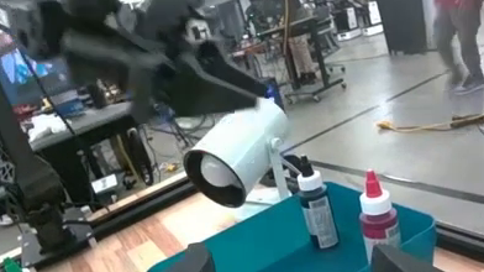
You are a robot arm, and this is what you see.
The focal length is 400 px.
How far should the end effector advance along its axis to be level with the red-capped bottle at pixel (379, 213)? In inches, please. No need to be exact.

10

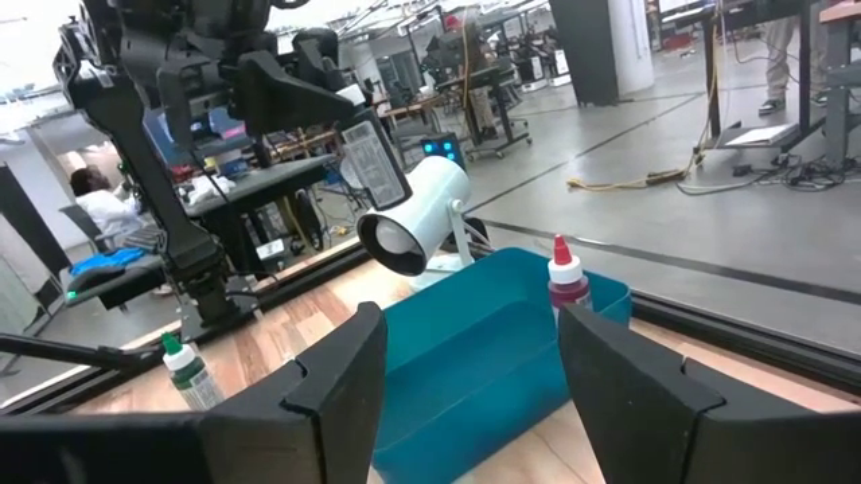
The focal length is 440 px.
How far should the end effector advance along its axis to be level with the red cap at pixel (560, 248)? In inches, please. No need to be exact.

10

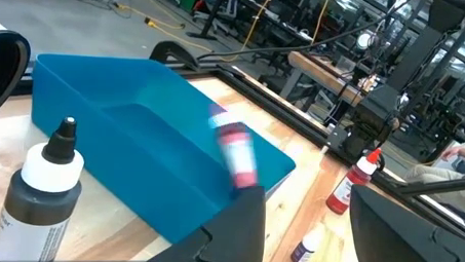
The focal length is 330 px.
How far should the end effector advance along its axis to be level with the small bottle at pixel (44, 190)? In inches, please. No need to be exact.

2

